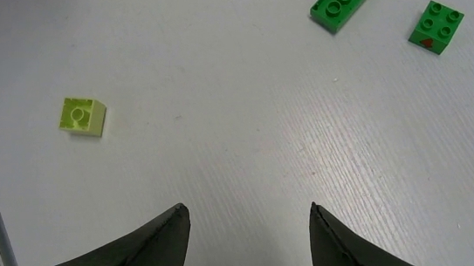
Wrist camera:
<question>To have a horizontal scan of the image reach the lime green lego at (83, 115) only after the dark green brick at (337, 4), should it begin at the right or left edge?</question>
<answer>Right</answer>
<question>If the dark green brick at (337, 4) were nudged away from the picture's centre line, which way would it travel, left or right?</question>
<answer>Right</answer>
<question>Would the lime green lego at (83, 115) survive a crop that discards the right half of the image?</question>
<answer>Yes</answer>
